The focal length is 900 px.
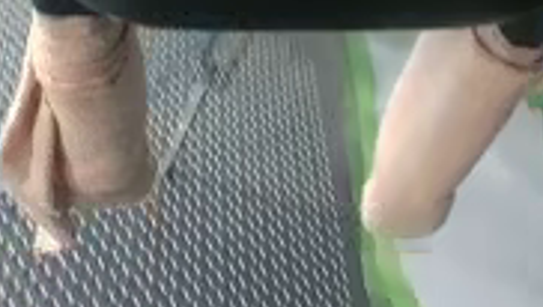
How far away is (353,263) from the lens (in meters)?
0.842

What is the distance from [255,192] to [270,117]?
0.126m

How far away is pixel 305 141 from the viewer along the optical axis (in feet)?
3.118

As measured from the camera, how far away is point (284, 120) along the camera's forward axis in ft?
3.165

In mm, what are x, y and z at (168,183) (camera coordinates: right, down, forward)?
(-92, 27, 811)

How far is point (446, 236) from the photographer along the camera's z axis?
3.095ft

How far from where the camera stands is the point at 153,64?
0.933 m

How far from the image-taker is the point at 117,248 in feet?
2.385

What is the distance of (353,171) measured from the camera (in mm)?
949

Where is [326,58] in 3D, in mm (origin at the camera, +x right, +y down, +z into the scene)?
(67, -116, 1099)

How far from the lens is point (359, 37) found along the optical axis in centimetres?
117.5

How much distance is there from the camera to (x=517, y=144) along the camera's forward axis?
3.819 ft

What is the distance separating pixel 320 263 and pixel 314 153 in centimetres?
15.6

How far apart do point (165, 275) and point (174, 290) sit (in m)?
0.016

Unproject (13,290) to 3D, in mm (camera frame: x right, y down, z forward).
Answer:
(-187, 100, 653)

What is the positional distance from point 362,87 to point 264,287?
0.389m

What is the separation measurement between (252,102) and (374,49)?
27.3cm
